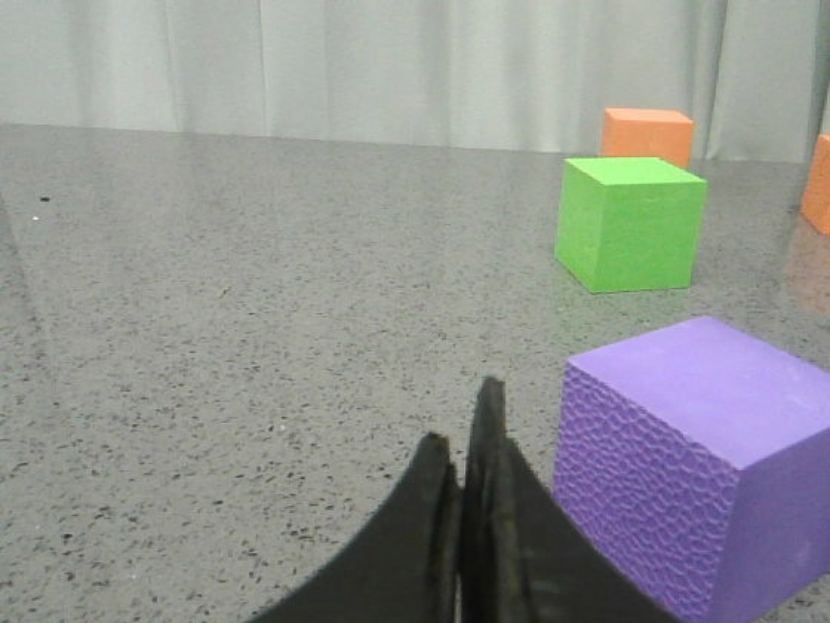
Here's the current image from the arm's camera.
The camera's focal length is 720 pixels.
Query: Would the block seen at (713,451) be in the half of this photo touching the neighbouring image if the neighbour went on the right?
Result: yes
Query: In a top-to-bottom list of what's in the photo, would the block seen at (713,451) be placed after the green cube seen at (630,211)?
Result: yes
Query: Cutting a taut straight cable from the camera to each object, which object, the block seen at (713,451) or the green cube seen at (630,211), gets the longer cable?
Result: the green cube
